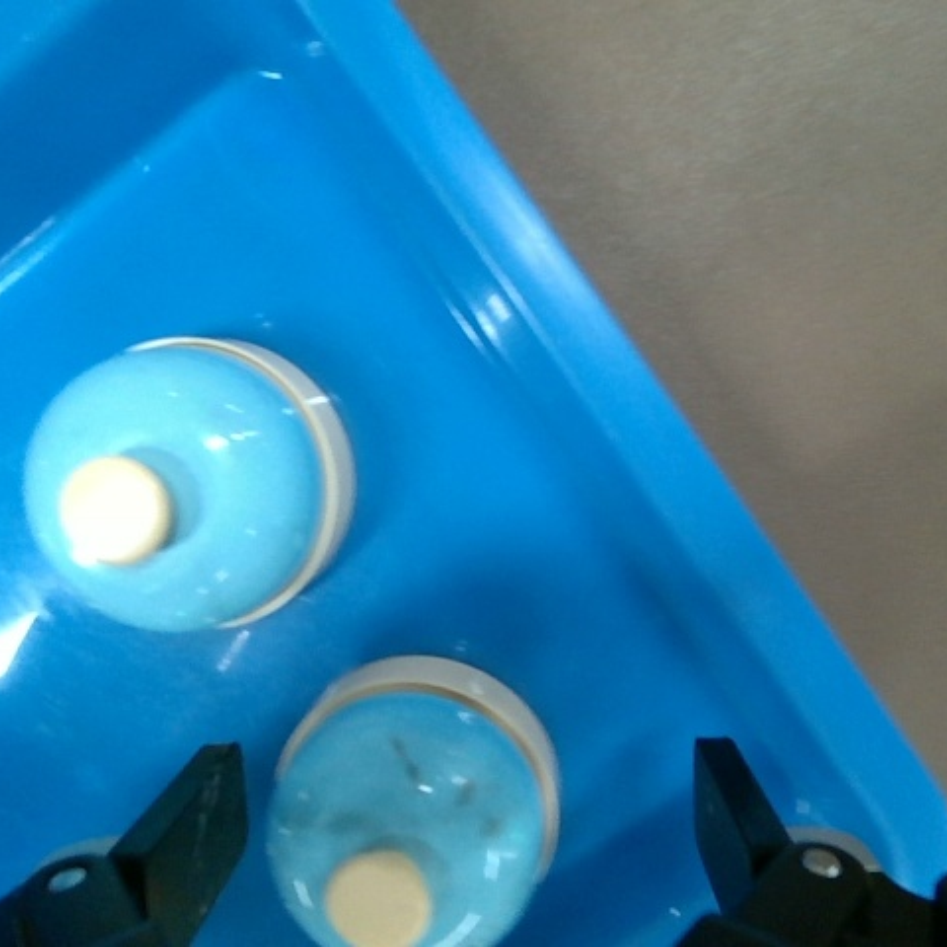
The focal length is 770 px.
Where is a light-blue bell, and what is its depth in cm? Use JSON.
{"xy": [413, 801], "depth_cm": 14.4}
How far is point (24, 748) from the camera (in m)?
0.188
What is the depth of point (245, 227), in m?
0.168
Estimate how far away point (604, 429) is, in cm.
14.1
